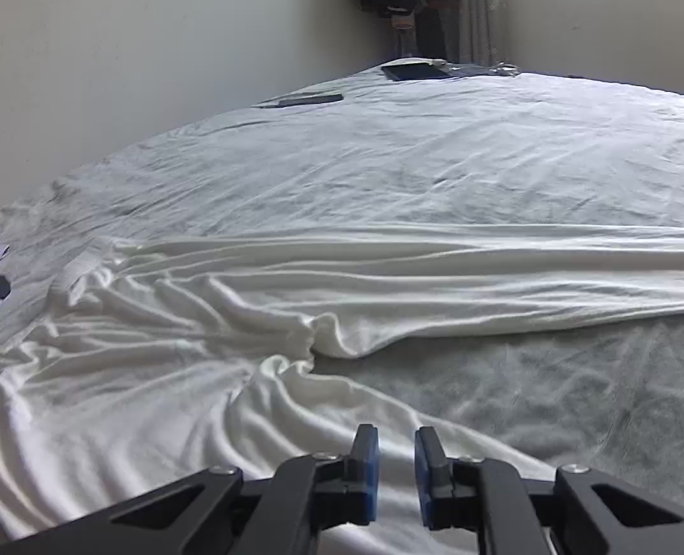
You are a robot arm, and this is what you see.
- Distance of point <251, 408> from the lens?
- 21.6 cm
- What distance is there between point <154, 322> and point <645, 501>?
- 28.7 cm
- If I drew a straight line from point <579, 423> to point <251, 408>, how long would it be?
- 15.0 cm
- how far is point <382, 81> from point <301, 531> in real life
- 140.1 cm
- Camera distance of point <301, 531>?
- 6.8 cm
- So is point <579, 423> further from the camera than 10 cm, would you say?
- Yep
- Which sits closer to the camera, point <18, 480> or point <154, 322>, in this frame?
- Point <18, 480>
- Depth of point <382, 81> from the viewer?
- 131.9 cm
